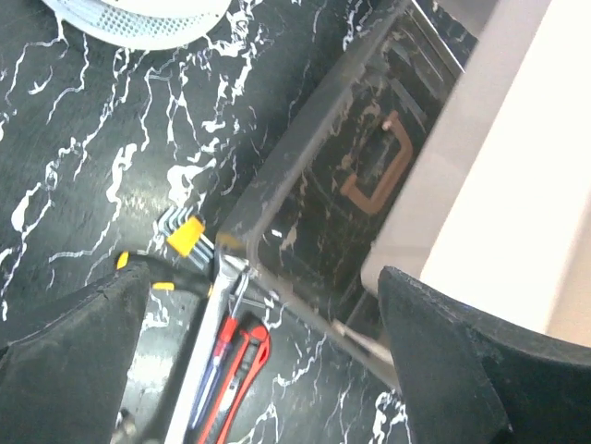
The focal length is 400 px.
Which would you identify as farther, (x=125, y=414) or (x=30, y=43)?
(x=125, y=414)

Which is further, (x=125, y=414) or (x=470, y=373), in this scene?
(x=125, y=414)

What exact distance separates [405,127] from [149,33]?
1.010ft

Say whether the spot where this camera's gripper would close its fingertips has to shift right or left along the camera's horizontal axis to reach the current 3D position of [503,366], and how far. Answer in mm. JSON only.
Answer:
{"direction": "right", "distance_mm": 50}

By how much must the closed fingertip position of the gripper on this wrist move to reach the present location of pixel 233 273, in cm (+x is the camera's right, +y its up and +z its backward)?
(-4.6, -2.9, -22.1)

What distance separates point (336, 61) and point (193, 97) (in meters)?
0.173

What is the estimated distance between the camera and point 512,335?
0.086 meters

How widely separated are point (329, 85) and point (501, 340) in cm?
36.4

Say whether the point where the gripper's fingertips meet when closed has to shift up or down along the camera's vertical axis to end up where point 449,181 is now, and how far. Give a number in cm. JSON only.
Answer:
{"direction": "up", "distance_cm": 4.0}

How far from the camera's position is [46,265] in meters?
0.304

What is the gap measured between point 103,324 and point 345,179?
0.370 m

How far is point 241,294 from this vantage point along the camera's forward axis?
0.388 metres

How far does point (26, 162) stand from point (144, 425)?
24.4cm

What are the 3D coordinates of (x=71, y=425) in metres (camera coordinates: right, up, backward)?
(-0.053, -0.048, -0.089)

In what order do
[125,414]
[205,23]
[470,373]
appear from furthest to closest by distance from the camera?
[205,23], [125,414], [470,373]

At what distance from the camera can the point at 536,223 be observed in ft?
0.923

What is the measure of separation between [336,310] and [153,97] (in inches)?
11.27

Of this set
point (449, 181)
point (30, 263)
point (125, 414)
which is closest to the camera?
point (449, 181)

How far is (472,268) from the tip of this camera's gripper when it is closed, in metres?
0.149

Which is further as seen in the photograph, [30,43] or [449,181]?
[30,43]

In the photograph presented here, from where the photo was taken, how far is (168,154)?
1.160ft

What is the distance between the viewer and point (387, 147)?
0.481 meters

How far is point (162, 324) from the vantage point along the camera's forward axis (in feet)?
1.151

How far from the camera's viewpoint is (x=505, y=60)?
242 millimetres

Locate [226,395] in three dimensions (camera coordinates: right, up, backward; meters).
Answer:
(-0.065, -0.161, -0.366)

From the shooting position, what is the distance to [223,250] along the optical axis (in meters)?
0.341

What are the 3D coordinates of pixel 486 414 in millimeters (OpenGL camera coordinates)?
(37, -37, -79)
